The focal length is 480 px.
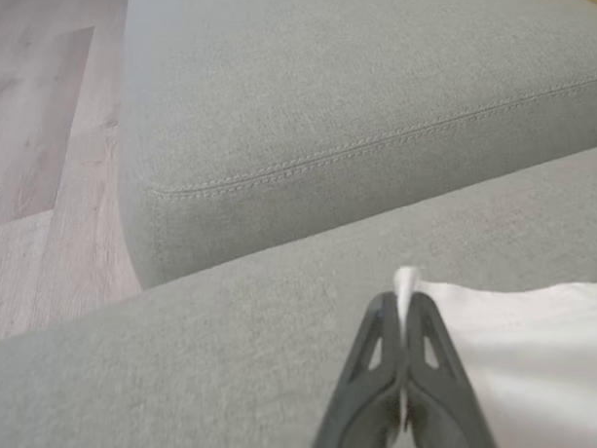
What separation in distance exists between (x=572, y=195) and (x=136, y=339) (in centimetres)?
23.2

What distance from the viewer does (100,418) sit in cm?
19.9

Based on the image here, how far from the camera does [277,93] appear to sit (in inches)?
17.05

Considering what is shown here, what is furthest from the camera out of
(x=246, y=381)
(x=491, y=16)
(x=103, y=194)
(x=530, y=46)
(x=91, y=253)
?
(x=103, y=194)

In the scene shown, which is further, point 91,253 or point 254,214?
point 91,253

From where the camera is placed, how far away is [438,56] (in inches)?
17.04

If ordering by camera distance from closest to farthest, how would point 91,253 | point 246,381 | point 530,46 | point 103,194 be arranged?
point 246,381
point 530,46
point 91,253
point 103,194

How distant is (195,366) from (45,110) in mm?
1452

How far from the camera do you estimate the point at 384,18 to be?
0.494 meters

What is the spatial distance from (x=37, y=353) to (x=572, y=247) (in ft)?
0.863

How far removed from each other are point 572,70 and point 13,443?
475 millimetres

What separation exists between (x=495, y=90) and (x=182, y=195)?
0.276 meters

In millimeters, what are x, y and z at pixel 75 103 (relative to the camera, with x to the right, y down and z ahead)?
(-591, -322, 1461)

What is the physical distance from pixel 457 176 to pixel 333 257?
0.197 m

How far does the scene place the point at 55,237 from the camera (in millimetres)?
983

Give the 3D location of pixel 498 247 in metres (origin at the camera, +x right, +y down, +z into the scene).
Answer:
(0.095, 0.011, 0.215)

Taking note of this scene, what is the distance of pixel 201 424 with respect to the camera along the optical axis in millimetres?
182

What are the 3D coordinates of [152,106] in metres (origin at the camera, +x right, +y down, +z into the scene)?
(-0.131, -0.107, 0.486)

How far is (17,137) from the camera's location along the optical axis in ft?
4.460

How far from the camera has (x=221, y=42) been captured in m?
0.533

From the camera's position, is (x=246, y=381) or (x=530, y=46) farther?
(x=530, y=46)

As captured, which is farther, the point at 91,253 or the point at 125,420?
the point at 91,253

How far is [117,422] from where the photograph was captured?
0.640 feet
